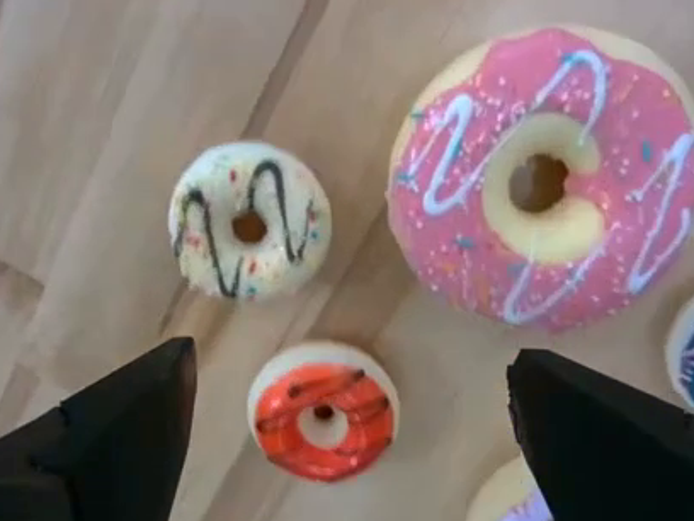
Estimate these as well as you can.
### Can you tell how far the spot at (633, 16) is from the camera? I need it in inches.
6.3 in

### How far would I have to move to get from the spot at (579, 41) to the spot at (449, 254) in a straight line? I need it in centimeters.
6.0 cm

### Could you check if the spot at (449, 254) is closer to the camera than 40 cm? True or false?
True

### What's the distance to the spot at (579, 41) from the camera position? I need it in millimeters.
137 mm

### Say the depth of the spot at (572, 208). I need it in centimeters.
15.5 cm

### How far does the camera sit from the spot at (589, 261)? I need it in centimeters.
14.9 cm

